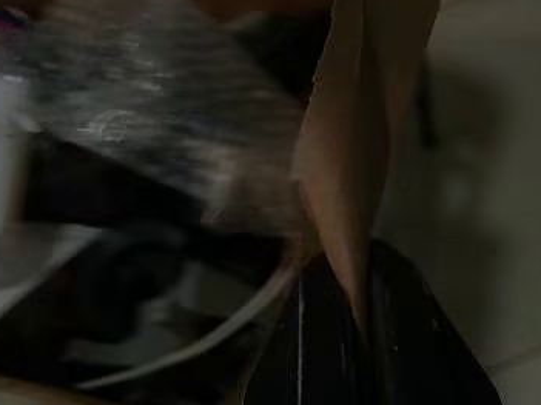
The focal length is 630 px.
point-to-point distance the surface at (x=362, y=68)–the surface at (x=401, y=396) (inches)	2.3
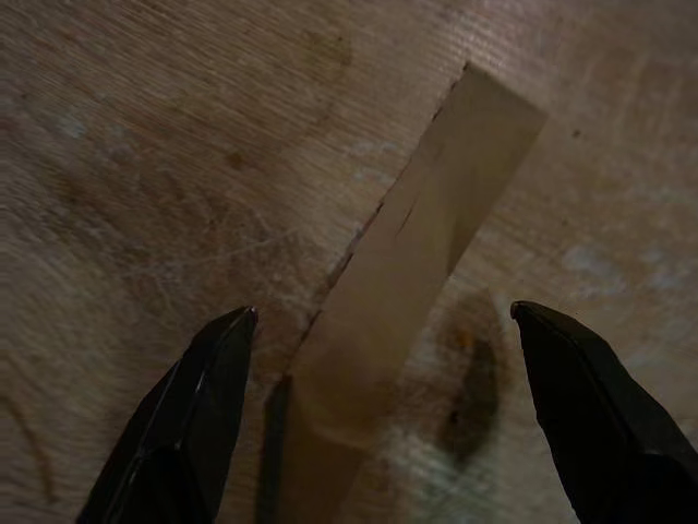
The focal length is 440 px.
point-to-point distance the cardboard strip at (x=414, y=263)–the surface at (x=50, y=38) (inches)	4.8
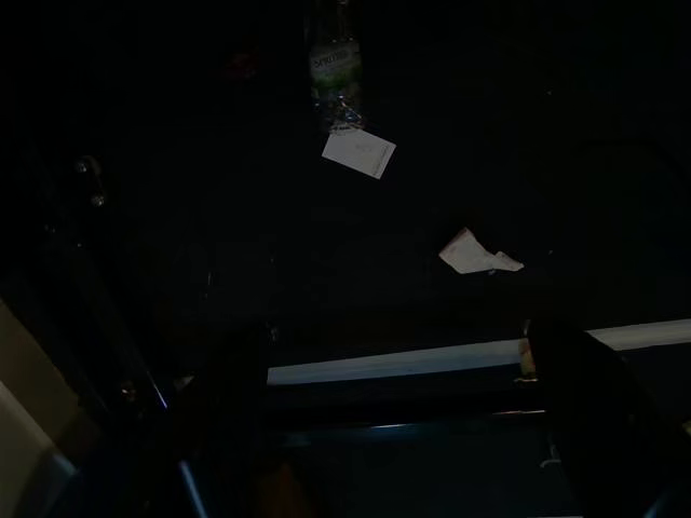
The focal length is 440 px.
point-to-point distance the surface at (x=504, y=46)–the bottle at (x=334, y=65) (inches)	7.7
